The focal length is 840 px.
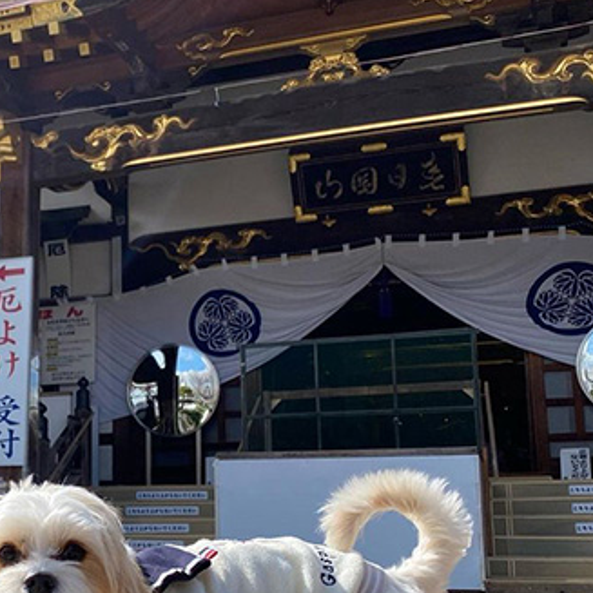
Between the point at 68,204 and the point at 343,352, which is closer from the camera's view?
the point at 343,352

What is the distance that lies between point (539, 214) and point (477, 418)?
11.9 ft

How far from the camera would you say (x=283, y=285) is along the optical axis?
11503 millimetres

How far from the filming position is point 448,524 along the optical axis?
8.01ft

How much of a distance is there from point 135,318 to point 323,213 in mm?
3267

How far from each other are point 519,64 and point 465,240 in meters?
3.08

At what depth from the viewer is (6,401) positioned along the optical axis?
8.89 m

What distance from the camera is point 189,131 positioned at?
29.9ft

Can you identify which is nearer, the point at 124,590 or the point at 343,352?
the point at 124,590

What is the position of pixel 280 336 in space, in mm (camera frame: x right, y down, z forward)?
(-229, 554, 11524)

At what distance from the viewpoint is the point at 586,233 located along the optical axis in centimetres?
1088

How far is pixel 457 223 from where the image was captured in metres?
11.2

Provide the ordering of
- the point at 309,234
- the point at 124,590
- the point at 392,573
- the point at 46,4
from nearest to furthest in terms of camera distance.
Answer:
the point at 124,590 → the point at 392,573 → the point at 46,4 → the point at 309,234

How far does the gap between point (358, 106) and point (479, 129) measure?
2.58 m

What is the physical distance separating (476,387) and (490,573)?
1.88 meters

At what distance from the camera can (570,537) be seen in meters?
8.78

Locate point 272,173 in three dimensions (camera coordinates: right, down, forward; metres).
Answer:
(-0.33, -1.63, 11.39)

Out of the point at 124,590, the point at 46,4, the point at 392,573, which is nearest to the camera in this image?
the point at 124,590

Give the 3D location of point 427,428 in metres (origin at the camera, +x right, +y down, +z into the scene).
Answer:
(1.32, 1.35, 8.58)

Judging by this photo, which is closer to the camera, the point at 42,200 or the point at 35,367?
the point at 35,367

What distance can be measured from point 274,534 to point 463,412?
7.39 ft

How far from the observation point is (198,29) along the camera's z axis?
9.17m

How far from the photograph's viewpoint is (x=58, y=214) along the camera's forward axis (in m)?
11.4
